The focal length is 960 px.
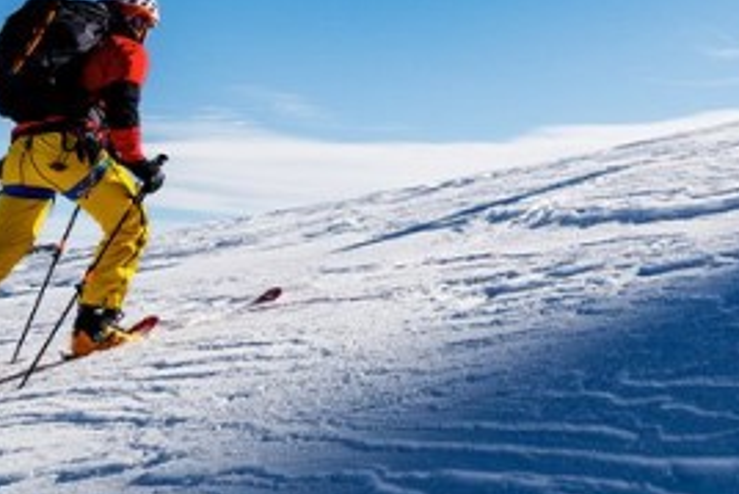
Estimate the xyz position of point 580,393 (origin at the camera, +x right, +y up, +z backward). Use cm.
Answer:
(84, -57, -381)

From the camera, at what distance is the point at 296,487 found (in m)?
3.43

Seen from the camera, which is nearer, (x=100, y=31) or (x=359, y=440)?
(x=359, y=440)

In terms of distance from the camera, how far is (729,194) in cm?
842

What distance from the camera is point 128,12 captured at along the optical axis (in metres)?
6.57

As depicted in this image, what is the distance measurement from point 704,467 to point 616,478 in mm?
272

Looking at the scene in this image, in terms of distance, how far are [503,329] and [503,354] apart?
516mm

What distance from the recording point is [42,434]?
4.62 meters

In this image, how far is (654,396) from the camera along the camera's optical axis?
3.63 m

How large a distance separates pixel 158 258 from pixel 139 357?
9.03m

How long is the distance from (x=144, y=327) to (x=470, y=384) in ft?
12.4

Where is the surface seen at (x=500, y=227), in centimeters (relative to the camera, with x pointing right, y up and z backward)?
(135, 20, -980)

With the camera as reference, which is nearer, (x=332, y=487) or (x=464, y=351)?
(x=332, y=487)

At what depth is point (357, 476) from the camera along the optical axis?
11.2ft

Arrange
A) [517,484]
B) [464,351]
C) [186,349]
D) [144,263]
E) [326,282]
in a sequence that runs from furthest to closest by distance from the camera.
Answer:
[144,263]
[326,282]
[186,349]
[464,351]
[517,484]

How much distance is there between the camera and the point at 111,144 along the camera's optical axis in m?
6.55

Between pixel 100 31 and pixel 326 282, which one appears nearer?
pixel 100 31

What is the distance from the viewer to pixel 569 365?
13.8 feet

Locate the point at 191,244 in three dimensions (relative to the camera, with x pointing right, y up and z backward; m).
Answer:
(-2.87, 0.08, -16.19)

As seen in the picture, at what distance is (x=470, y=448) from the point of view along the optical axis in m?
3.47

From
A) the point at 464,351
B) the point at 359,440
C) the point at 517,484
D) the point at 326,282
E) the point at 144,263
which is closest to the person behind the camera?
the point at 517,484

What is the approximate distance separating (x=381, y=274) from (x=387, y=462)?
4700 mm

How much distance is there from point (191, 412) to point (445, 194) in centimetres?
1225
